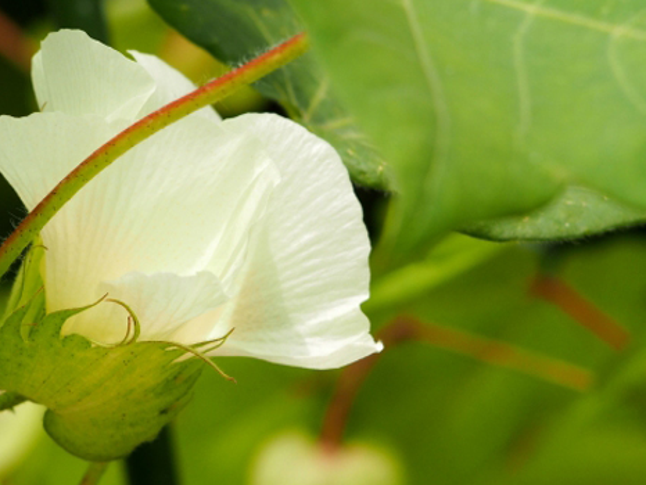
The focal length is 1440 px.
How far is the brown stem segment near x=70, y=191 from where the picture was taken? 203mm
